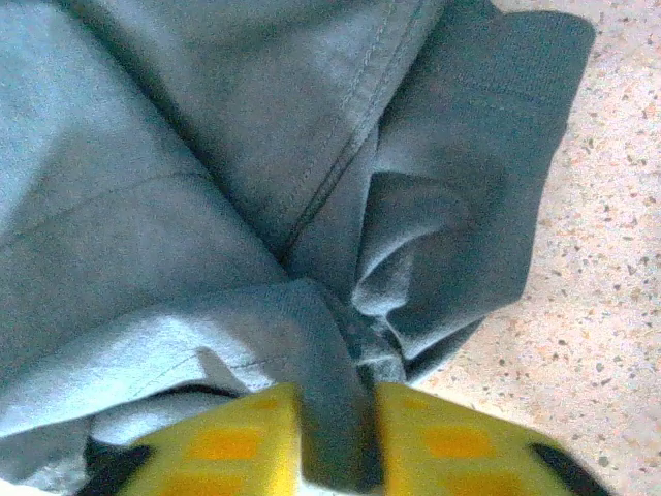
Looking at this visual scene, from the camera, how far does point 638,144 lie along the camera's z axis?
0.13 m

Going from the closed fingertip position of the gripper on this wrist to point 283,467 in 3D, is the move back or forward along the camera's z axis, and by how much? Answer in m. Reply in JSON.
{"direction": "back", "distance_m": 0.035}

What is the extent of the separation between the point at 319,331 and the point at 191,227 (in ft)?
0.17

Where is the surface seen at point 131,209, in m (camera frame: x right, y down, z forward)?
(-0.060, -0.013, 0.121)

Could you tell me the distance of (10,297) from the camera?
134 millimetres

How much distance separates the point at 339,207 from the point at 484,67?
0.195ft

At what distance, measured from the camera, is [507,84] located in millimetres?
117

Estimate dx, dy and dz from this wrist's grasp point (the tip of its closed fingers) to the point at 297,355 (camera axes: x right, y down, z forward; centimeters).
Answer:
(-0.9, -1.0, 0.2)

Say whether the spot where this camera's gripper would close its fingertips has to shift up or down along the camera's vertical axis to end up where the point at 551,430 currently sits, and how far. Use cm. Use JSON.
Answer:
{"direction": "down", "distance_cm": 2.9}

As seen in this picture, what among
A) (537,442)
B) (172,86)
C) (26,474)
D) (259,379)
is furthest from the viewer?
(26,474)

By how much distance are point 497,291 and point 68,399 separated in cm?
13.7

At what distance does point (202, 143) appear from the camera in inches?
5.05

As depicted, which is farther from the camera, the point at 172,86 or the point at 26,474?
the point at 26,474

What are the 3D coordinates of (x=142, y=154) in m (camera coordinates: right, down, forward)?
(-0.056, -0.029, 0.118)

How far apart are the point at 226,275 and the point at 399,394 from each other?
0.06m

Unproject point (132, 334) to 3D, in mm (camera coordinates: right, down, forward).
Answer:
(-57, 24, 115)

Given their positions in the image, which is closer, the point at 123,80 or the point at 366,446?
the point at 366,446

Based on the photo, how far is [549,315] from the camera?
0.14 m

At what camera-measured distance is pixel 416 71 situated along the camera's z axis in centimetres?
12.2

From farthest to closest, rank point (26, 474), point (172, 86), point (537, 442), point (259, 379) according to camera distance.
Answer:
point (26, 474)
point (172, 86)
point (259, 379)
point (537, 442)

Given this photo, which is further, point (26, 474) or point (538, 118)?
point (26, 474)

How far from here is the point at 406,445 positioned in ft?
0.21

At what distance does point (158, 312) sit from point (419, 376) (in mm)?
89

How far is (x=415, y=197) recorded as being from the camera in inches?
4.94

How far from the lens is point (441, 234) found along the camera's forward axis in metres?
0.12

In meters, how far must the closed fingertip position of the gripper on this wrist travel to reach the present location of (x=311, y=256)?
0.05

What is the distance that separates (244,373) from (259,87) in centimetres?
8.4
